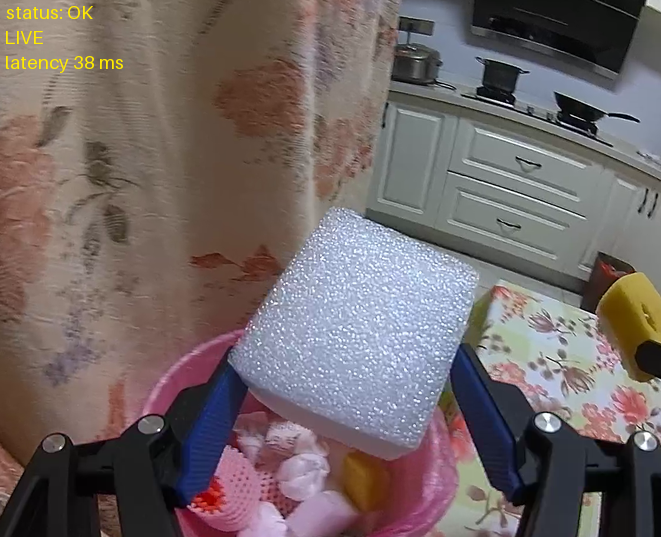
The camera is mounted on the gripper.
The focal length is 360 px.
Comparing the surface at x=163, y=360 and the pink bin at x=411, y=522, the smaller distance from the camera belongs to the pink bin at x=411, y=522.
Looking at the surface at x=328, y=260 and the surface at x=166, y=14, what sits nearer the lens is the surface at x=328, y=260.
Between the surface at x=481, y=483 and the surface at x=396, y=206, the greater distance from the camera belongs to the surface at x=396, y=206.
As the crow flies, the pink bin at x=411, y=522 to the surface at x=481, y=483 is 141 mm.
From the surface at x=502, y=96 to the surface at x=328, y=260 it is 1841 mm.
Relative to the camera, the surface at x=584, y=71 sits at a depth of 1455 mm.
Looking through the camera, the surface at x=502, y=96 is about 1515 mm away.
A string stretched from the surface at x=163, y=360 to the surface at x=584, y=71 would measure 2290 mm.
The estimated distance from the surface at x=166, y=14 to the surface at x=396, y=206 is 1749 mm.
